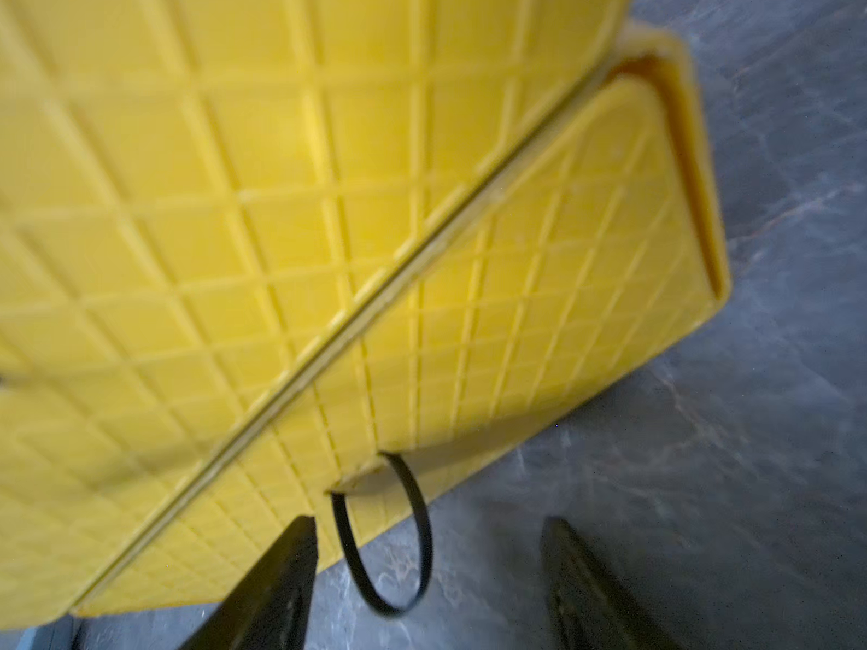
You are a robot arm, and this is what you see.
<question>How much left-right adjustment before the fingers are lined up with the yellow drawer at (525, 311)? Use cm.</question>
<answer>1.6cm to the right</answer>
